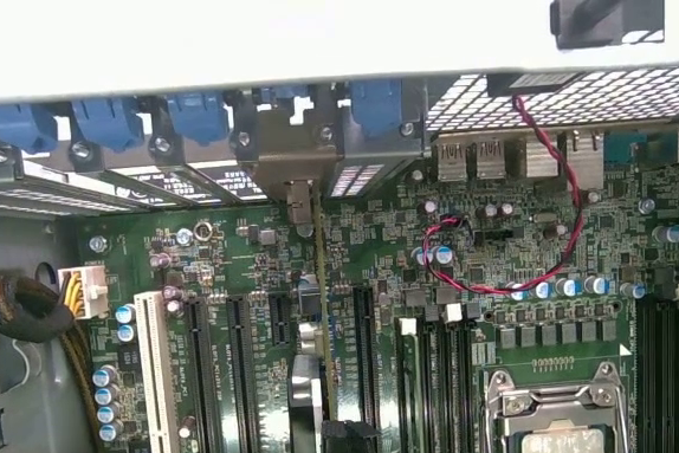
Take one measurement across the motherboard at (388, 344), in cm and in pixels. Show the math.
True size ≈ 27.4 cm
Edge pixels: (91, 344), (637, 344)
Apparent size = 637 - 91 = 546 px
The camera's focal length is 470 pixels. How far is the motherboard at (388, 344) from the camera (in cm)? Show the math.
Depth = focal length * true size / apparent size = 470 * 27.4 / 546 = 23.6 cm
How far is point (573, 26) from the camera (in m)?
0.076
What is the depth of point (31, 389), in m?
0.192
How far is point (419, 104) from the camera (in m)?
0.115
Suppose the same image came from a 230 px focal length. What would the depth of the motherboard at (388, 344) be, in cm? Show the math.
Depth = focal length * true size / apparent size = 230 * 27.4 / 546 = 11.5 cm
